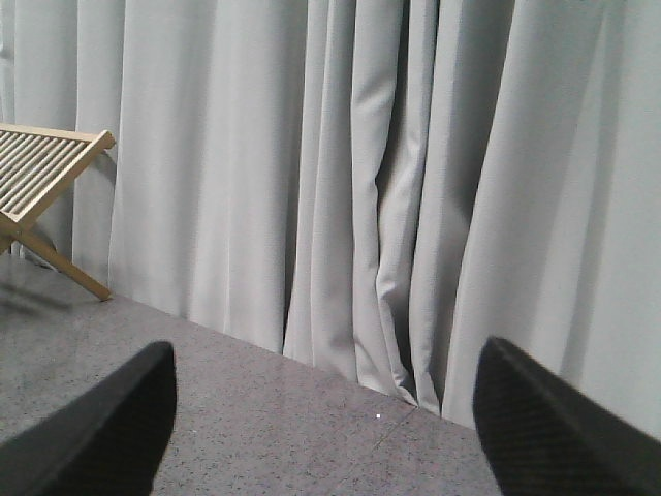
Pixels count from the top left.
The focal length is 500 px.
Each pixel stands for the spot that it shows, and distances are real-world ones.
the spot at pixel (596, 132)–the spot at pixel (235, 327) distance:
51.9 cm
the spot at pixel (132, 71) to the spot at pixel (341, 220) dist:
41.4 cm
lens-to-spot at pixel (235, 327) distance:
73.6 cm
